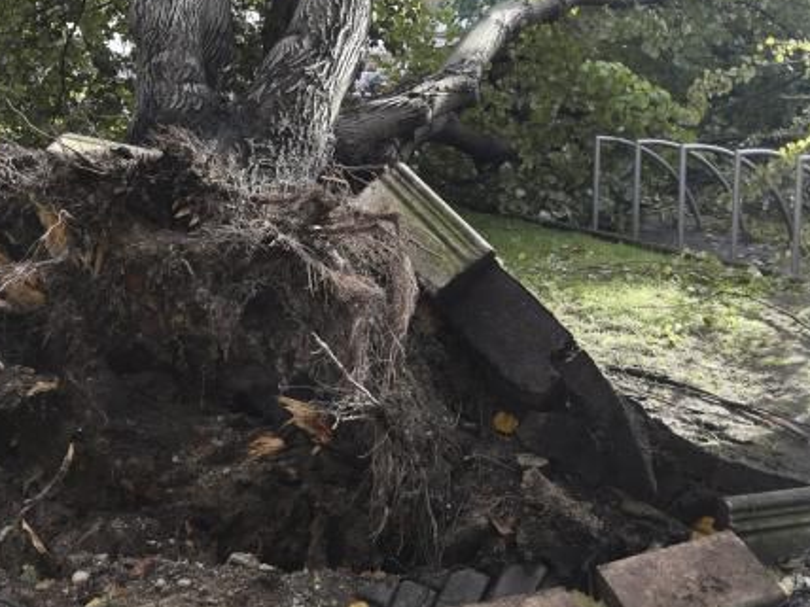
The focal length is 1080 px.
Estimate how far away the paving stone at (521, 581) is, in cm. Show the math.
Opposite edges: (493, 586), (546, 575)
True size ≈ 18.4 cm
Size in the image = √((546 - 493)² + (586 - 575)²) = 54 px
Distance = focal length · true size / size in the image = 1080 · 18.4 / 54 = 368.0 cm
